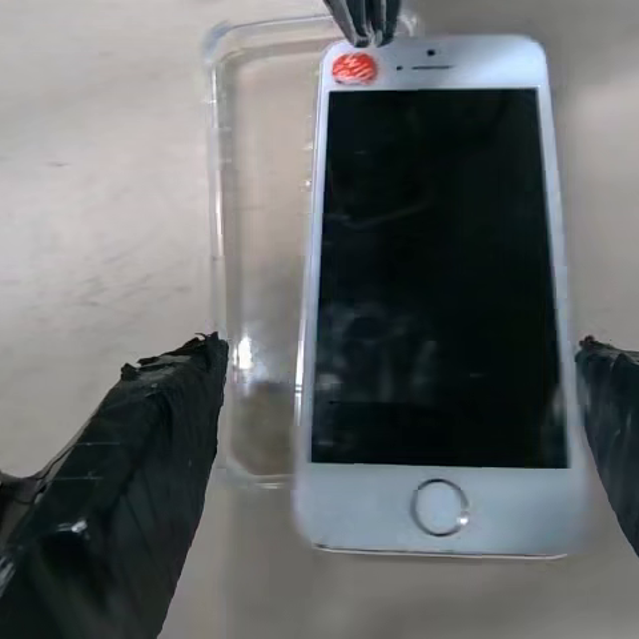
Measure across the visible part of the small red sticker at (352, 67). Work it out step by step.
Physical size ~ 1.1 cm
Edges: (332, 67), (376, 67)
Apparent size = 376 - 332 = 44 px
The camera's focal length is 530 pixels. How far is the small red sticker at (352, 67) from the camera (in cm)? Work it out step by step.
Depth = focal length * physical size / apparent size = 530 * 1.1 / 44 = 13.2 cm
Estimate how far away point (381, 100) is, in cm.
12.8
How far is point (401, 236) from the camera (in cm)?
11.2
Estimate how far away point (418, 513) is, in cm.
9.8
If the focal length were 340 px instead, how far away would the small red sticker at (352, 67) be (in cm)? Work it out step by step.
Depth = focal length * physical size / apparent size = 340 * 1.1 / 44 = 8.5 cm
